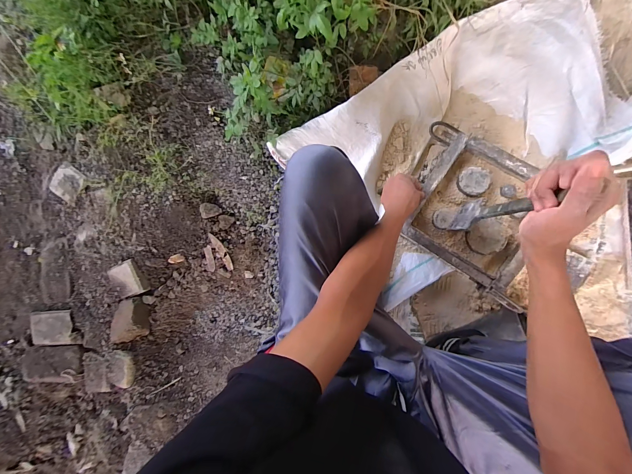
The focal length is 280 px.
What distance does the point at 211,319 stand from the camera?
32.28 inches

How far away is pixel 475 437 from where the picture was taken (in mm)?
361

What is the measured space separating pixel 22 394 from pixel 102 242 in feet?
1.815

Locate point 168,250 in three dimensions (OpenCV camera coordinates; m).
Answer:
(-0.430, 0.039, 0.814)

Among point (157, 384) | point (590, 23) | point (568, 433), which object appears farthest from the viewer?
point (157, 384)

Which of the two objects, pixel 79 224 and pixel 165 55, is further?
pixel 79 224

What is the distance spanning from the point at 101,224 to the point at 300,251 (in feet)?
2.455

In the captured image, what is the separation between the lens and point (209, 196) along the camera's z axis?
2.558 feet

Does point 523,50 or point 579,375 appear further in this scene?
point 523,50

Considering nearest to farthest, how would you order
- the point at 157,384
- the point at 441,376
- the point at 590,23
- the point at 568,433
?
1. the point at 568,433
2. the point at 441,376
3. the point at 590,23
4. the point at 157,384

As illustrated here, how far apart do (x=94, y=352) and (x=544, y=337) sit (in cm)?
106.0

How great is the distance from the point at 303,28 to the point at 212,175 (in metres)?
0.415

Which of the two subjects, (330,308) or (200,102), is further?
(200,102)

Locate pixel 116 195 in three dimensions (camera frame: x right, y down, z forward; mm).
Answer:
(-563, -118, 789)

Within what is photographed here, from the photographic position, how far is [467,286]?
26.50 inches

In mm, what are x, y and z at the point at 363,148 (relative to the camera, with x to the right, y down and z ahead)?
(117, -217, 685)

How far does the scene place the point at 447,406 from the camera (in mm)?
368

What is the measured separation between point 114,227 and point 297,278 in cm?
69.7

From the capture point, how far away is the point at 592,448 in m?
0.268

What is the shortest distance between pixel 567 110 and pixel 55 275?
1.413 meters

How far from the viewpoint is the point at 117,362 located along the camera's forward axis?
0.791 meters

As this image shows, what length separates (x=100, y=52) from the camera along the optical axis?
2.309 ft

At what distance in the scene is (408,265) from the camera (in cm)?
69.0
